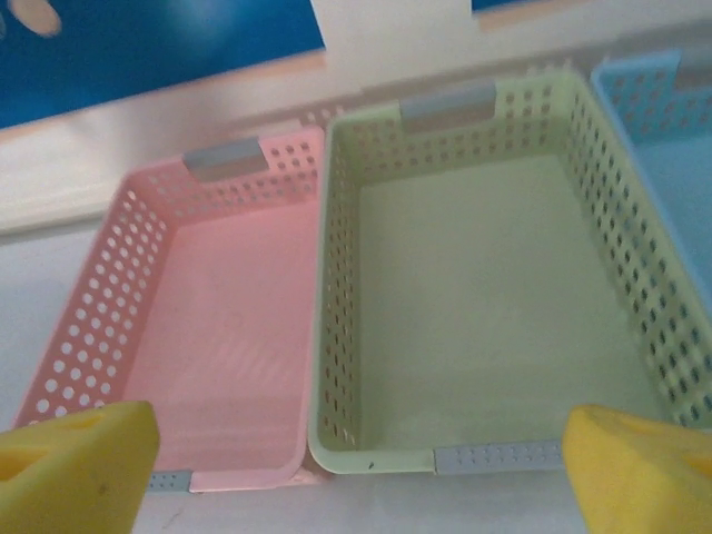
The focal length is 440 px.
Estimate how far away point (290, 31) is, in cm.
36.5
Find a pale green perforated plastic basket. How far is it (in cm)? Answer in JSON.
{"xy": [493, 273], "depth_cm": 34.8}
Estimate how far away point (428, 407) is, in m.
0.301
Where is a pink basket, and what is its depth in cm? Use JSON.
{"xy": [186, 317], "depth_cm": 40.4}
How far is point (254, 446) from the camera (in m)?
0.318
